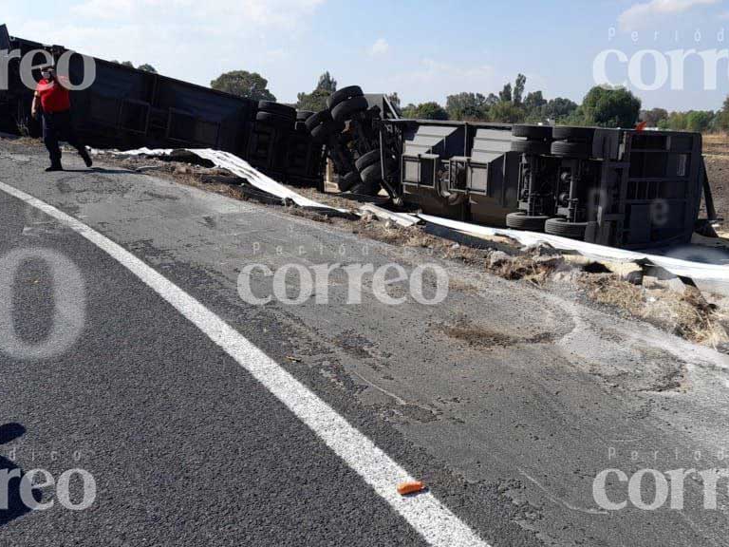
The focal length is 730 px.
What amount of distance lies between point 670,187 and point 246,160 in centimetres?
900

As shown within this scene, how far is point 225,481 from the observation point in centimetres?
340

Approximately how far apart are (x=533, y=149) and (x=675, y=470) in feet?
24.1

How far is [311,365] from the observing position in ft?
15.5

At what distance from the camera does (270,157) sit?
1672cm

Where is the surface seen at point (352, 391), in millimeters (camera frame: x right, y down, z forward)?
(-72, 705, 4383)

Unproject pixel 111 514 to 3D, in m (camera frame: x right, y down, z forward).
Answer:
(-1.09, 1.04, 3.14)

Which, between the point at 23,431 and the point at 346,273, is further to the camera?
the point at 346,273

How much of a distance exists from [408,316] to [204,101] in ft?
40.1

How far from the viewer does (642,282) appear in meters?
7.05

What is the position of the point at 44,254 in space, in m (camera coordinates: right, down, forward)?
(-3.12, -0.18, 7.07)

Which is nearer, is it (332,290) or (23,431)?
(23,431)

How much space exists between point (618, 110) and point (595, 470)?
246 feet

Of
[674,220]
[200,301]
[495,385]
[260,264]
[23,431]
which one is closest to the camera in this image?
[23,431]

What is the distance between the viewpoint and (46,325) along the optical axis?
5.31m

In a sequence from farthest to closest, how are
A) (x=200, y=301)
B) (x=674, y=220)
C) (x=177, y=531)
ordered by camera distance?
(x=674, y=220) > (x=200, y=301) > (x=177, y=531)

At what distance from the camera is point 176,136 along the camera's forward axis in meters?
16.4

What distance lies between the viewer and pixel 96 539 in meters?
2.98

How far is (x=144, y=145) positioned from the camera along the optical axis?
16.4m

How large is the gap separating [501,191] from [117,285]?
7124 mm

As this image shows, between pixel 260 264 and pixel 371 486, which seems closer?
pixel 371 486

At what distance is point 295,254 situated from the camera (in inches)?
289

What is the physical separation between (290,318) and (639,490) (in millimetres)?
2887
